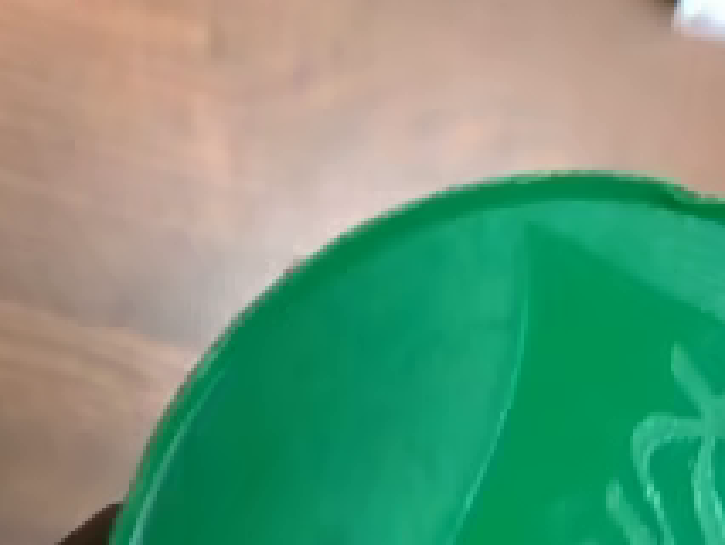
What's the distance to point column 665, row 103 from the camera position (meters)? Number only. 0.488
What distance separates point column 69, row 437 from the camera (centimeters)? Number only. 41.6
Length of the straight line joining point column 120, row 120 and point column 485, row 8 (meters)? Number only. 0.159
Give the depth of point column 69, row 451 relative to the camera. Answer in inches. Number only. 16.4
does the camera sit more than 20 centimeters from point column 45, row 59 yep
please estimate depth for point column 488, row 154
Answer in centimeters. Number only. 46.4
